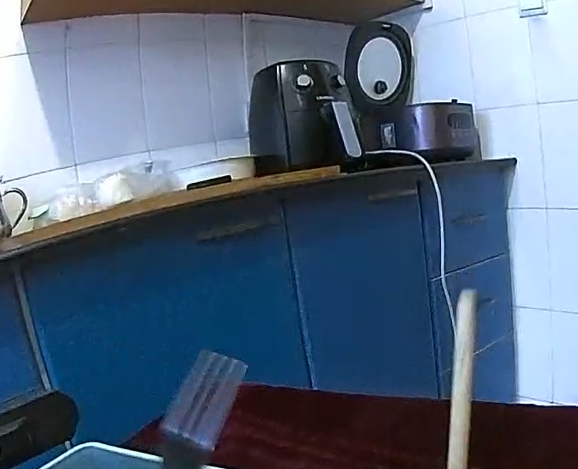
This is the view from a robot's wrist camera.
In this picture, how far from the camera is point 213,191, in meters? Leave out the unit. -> 0.842
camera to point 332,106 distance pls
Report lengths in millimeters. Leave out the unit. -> 1179
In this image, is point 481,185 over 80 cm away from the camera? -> Yes.
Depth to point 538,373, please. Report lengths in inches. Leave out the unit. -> 55.6
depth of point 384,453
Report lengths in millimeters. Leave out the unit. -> 345
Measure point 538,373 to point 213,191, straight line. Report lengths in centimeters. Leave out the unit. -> 114.2
